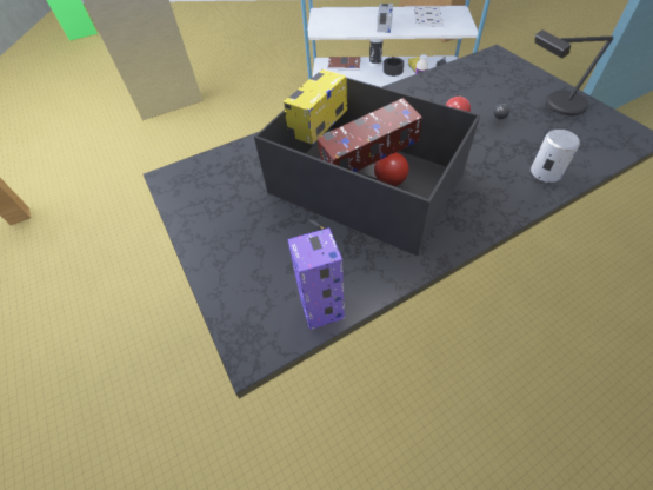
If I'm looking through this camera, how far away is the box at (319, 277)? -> 61.7 centimetres
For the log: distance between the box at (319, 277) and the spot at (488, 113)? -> 83.1 centimetres
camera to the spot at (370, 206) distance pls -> 80.0 centimetres
